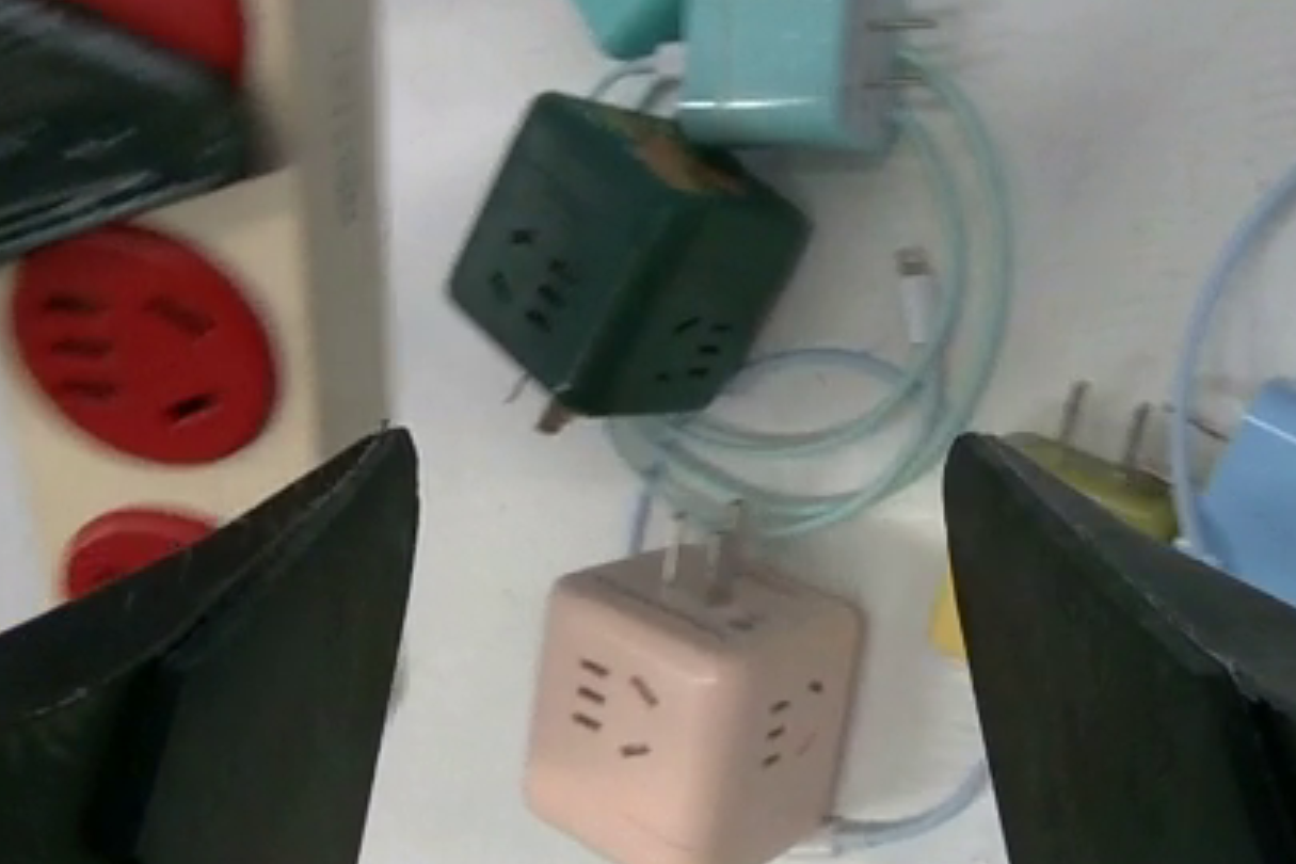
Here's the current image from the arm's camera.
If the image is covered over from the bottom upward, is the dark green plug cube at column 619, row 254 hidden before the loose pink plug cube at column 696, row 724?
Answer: No.
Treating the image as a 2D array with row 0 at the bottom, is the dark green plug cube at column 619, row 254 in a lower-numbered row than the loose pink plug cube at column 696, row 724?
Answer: No.
